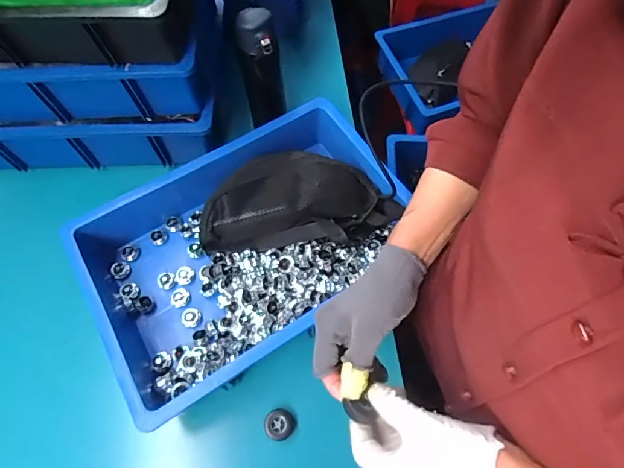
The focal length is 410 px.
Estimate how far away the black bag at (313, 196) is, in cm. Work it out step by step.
Edge pixels: (199, 229), (403, 207)
Actual span ≈ 30.9 cm
Apparent span = √((403 − 199)² + (229 − 207)²) = 205 px
Depth = focal length × actual span ÷ apparent span = 410 × 30.9 ÷ 205 = 61.8 cm
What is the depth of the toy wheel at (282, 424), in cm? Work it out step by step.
Edge pixels: (280, 407), (280, 441)
Actual span ≈ 4.4 cm
Apparent span = 441 − 407 = 34 px
Depth = focal length × actual span ÷ apparent span = 410 × 4.4 ÷ 34 = 53.1 cm
